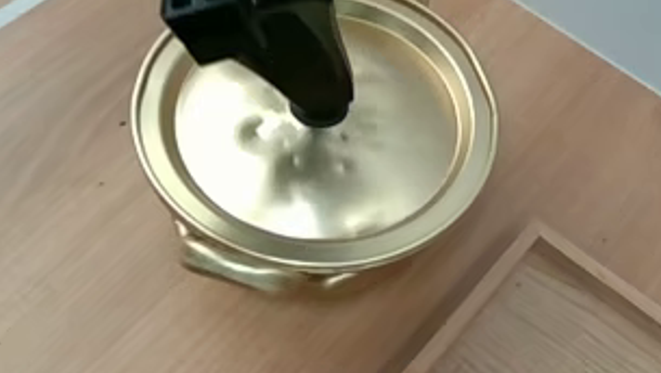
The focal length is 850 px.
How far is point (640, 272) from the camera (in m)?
0.464
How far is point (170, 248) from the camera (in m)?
0.425
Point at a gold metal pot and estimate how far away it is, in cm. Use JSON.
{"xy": [280, 202], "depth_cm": 36.8}
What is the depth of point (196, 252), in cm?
32.7
